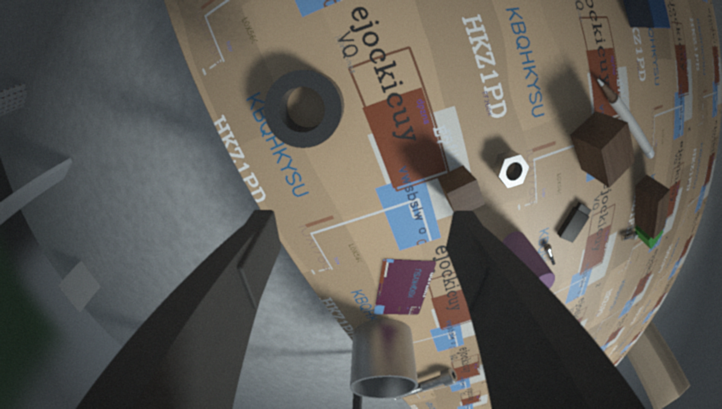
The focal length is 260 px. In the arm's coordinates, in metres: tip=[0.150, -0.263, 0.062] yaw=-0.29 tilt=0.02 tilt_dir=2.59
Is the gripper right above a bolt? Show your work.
Bolt: pixel (547, 249)
Where the gripper would land: (366, 148)
Offset right in the image ≈ 0.200 m
Offset up in the image ≈ -0.096 m
Image right, in the arm's axes = (cos(yaw), sin(yaw)) = (cos(-0.29), sin(-0.29)) = (0.958, -0.286)
Image up, in the arm's axes = (-sin(yaw), cos(yaw)) = (0.286, 0.958)
Move = offset right · image right + offset up · image up = 0.200 · (0.958, -0.286) + (-0.096) · (0.286, 0.958) = (0.164, -0.149) m
New position = tip + move = (0.150, -0.263) + (0.164, -0.149) = (0.314, -0.412) m
Length of the move = √(0.164² + (-0.149)²) = 0.222 m
Lined up (within 0.02 m)? 0.222 ≥ 0.02, so no
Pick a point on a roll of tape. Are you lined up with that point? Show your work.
Roll of tape: pixel (283, 118)
Where the gripper would land: (366, 148)
Offset right in the image ≈ -0.057 m
Offset up in the image ≈ 0.028 m
Image right, in the arm's axes = (cos(yaw), sin(yaw)) = (cos(-0.29), sin(-0.29)) = (0.958, -0.286)
Image up, in the arm's axes = (-sin(yaw), cos(yaw)) = (0.286, 0.958)
Move = offset right · image right + offset up · image up = -0.057 · (0.958, -0.286) + 0.028 · (0.286, 0.958) = (-0.047, 0.043) m
New position = tip + move = (0.150, -0.263) + (-0.047, 0.043) = (0.103, -0.220) m
Length of the move = √((-0.047)² + 0.043²) = 0.064 m
Lined up (within 0.02 m)? 0.064 ≥ 0.02, so no
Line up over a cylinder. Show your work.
Cylinder: pixel (530, 256)
Where the gripper would land: (366, 148)
Offset right in the image ≈ 0.147 m
Offset up in the image ≈ -0.077 m
Image right, in the arm's axes = (cos(yaw), sin(yaw)) = (cos(-0.29), sin(-0.29)) = (0.958, -0.286)
Image up, in the arm's axes = (-sin(yaw), cos(yaw)) = (0.286, 0.958)
Move = offset right · image right + offset up · image up = 0.147 · (0.958, -0.286) + (-0.077) · (0.286, 0.958) = (0.119, -0.116) m
New position = tip + move = (0.150, -0.263) + (0.119, -0.116) = (0.269, -0.379) m
Length of the move = √(0.119² + (-0.116)²) = 0.166 m
Lined up before the move (within 0.02 m)? 0.166 ≥ 0.02, so no
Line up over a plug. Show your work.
Plug: pixel (574, 222)
Where the gripper would land: (366, 148)
Offset right in the image ≈ 0.225 m
Offset up in the image ≈ -0.063 m
Image right, in the arm's axes = (cos(yaw), sin(yaw)) = (cos(-0.29), sin(-0.29)) = (0.958, -0.286)
Image up, in the arm's axes = (-sin(yaw), cos(yaw)) = (0.286, 0.958)
Move = offset right · image right + offset up · image up = 0.225 · (0.958, -0.286) + (-0.063) · (0.286, 0.958) = (0.198, -0.125) m
New position = tip + move = (0.150, -0.263) + (0.198, -0.125) = (0.348, -0.388) m
Length of the move = √(0.198² + (-0.125)²) = 0.234 m
Lined up before the move (within 0.02 m)? 0.234 ≥ 0.02, so no
